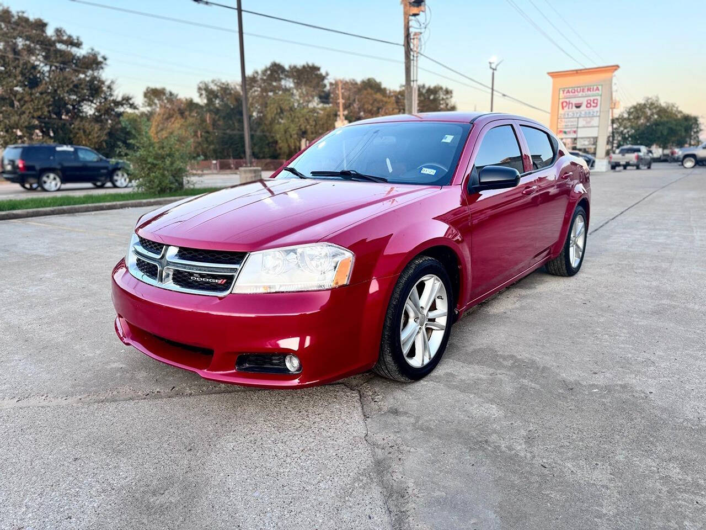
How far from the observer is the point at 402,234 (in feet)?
9.50

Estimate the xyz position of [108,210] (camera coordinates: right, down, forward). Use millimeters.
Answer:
(-5371, -1193, 11828)

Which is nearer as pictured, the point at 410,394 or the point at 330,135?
the point at 410,394

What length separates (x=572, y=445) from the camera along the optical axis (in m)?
2.48

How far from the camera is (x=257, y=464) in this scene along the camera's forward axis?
2379 millimetres

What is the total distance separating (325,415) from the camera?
2.80m

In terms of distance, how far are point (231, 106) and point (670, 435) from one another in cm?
5862

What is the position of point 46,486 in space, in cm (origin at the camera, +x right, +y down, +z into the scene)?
(-127, 92, 223)

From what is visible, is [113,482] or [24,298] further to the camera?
[24,298]

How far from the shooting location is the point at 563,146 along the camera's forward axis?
561 centimetres

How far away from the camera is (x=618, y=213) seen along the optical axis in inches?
421

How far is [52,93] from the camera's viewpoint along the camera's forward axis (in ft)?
121

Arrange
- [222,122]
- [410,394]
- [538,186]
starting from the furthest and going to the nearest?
[222,122]
[538,186]
[410,394]

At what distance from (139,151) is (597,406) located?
531 inches

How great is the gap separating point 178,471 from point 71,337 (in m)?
2.07

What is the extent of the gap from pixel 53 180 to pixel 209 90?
43.4 m

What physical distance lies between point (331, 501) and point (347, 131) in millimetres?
3045

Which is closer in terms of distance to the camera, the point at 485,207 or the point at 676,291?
the point at 485,207

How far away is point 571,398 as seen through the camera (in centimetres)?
293

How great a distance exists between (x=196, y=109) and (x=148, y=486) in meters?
63.0

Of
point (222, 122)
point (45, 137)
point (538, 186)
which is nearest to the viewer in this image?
point (538, 186)

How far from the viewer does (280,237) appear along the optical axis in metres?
2.64

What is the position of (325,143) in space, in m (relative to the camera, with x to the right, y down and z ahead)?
(-0.23, -1.00, 4.44)
